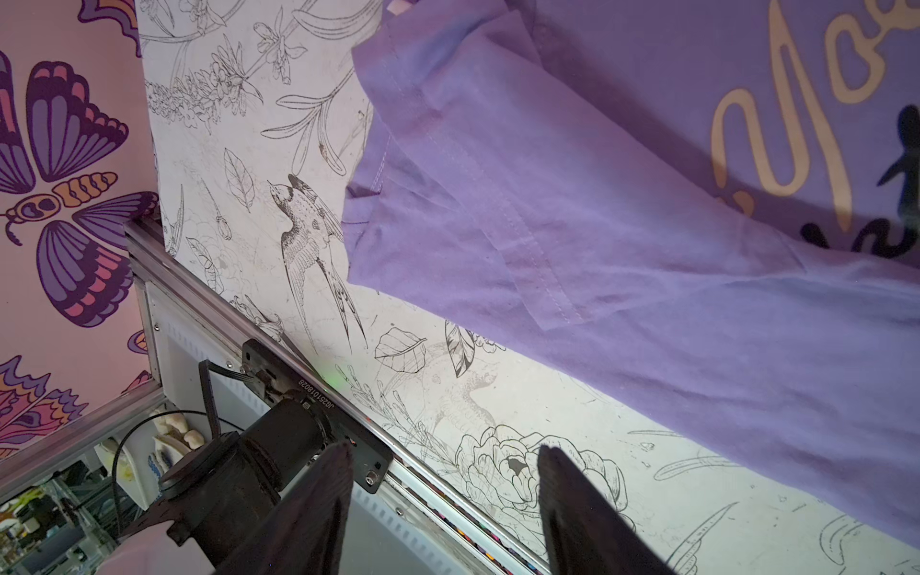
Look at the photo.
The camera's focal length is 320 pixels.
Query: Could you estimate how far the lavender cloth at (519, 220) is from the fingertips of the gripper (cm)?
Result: 12.7 centimetres.
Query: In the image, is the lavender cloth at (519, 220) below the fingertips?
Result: No.
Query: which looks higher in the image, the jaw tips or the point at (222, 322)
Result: The point at (222, 322).
